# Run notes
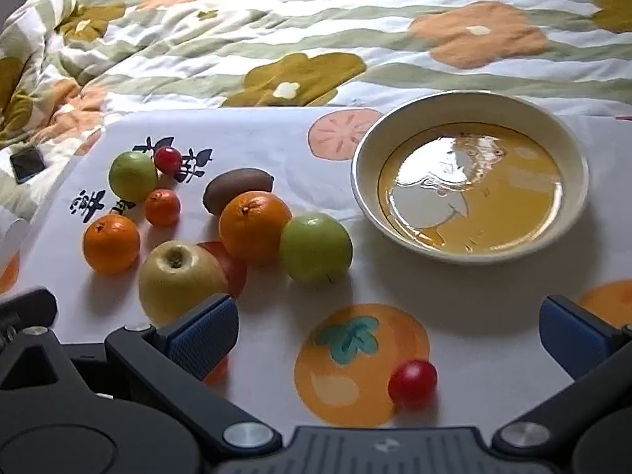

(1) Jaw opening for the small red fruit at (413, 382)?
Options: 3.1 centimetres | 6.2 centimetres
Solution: 3.1 centimetres
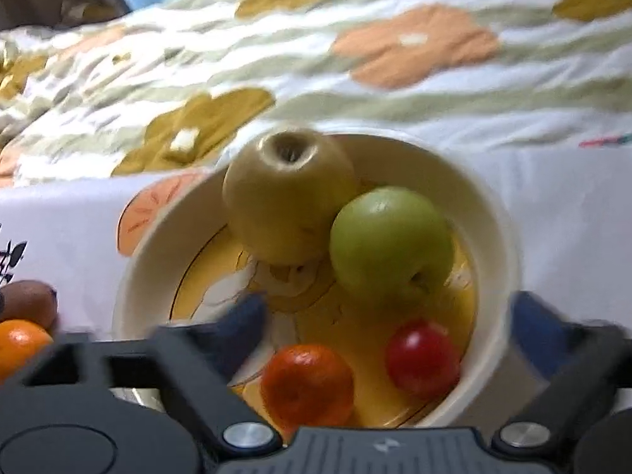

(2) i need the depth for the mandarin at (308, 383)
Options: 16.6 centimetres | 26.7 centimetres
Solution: 16.6 centimetres
